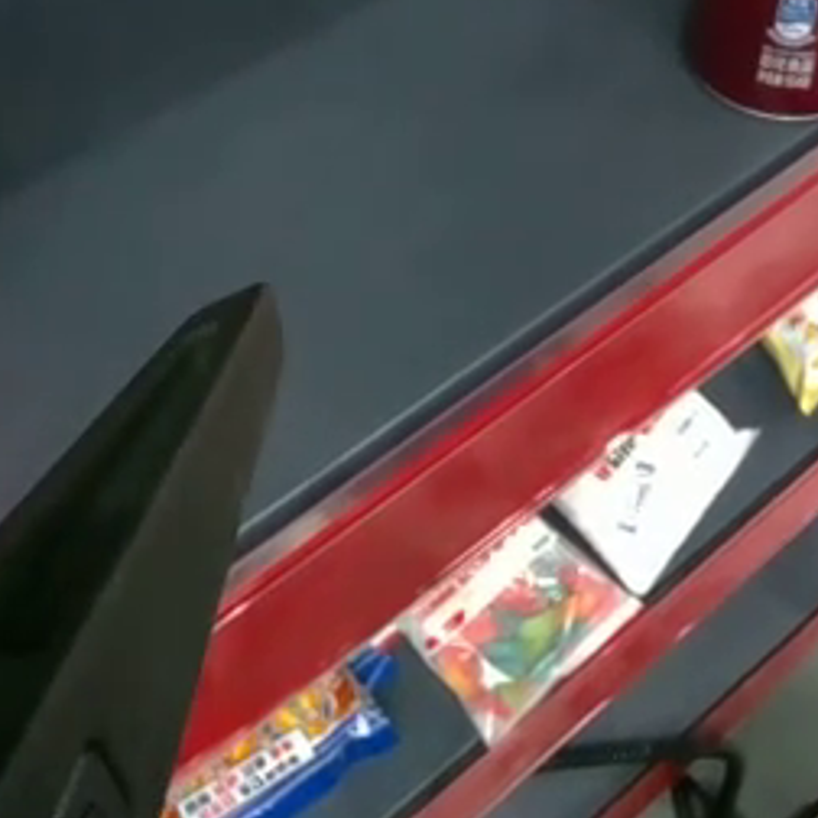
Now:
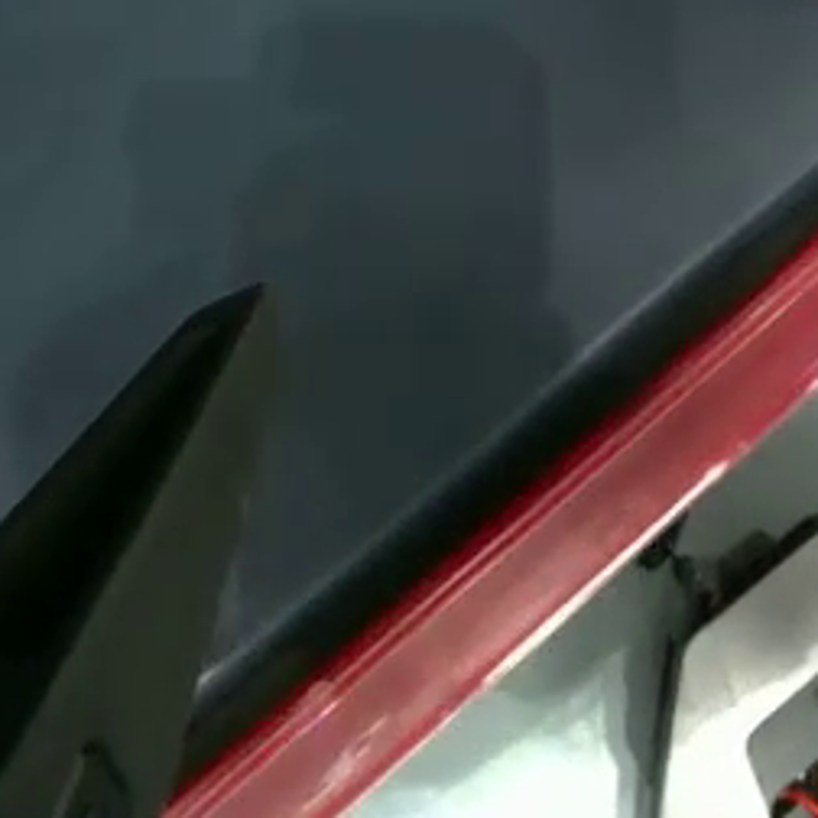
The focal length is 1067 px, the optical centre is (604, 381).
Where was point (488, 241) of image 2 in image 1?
[542, 219]
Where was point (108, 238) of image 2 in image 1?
[335, 219]
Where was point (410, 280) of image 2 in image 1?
[498, 237]
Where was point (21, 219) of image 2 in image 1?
[289, 210]
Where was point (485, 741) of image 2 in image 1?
out of view
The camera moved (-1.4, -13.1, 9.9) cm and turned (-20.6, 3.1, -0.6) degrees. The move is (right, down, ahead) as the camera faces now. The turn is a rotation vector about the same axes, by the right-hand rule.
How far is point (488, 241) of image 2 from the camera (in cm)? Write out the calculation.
Same point in image 1: (542, 219)
Lens distortion: small
Without the rotation = (542, 219) rotated by (20.6, -3.1, 0.6) degrees = (475, -219)
Shift in y = -219 − 241 = -460 px
Pixels from centre = -219 − 381 = -600 px
Depth = (focal length × move down − pixels from centre × move ahead) / shift = (1067 × (-13.1) − (-600) × 9.9) / (-460) = (-13977.7 − (-5940)) / (-460) = -8037.7 / (-460) = 17.5 cm
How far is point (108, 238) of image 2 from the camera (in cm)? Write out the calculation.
Same point in image 1: (335, 219)
Lens distortion: small
Without the rotation = (335, 219) rotated by (20.6, -3.1, 0.6) degrees = (235, -227)
Shift in y = -227 − 238 = -465 px
Pixels from centre = -227 − 381 = -608 px
Depth = (focal length × move down − pixels from centre × move ahead) / shift = (1067 × (-13.1) − (-608) × 9.9) / (-465) = (-13977.7 − (-6019.2)) / (-465) = -7958.5 / (-465) = 17.1 cm
